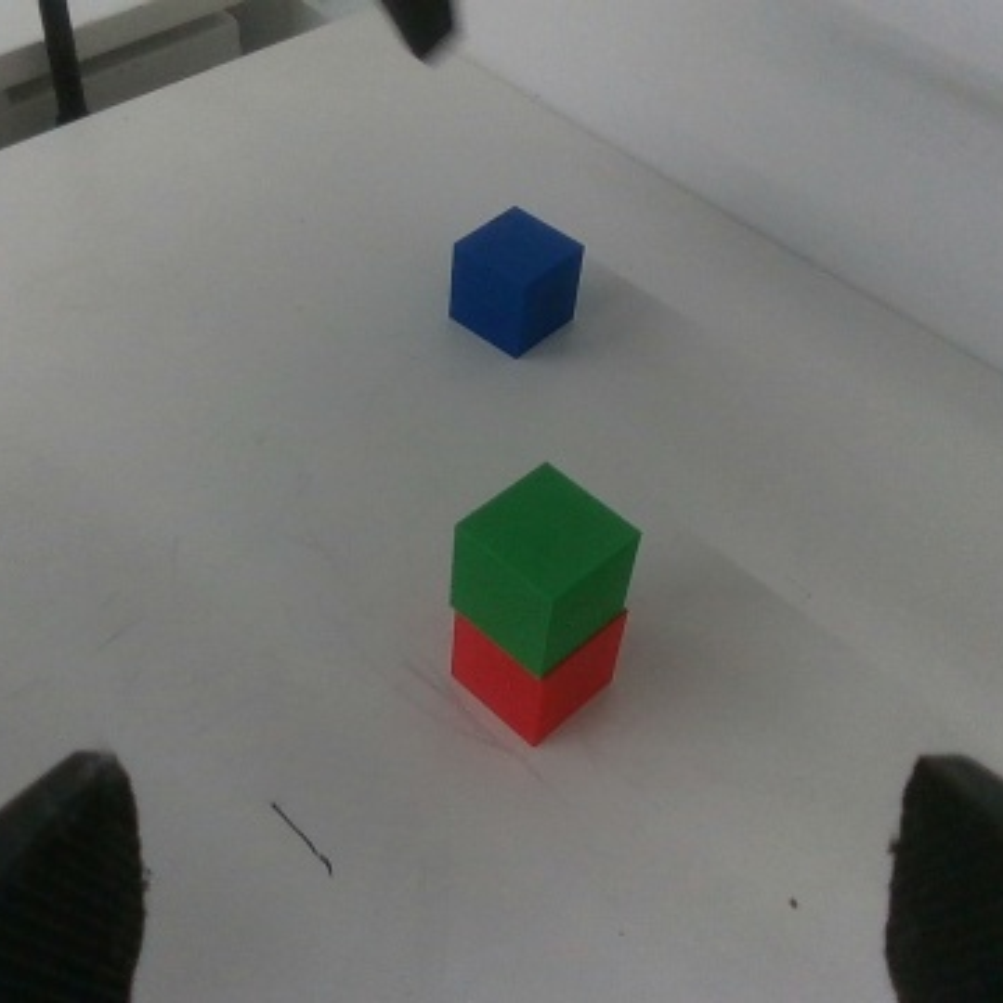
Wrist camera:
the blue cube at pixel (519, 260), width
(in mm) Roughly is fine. 76 mm.
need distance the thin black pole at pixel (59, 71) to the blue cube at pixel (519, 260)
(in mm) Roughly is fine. 378 mm.
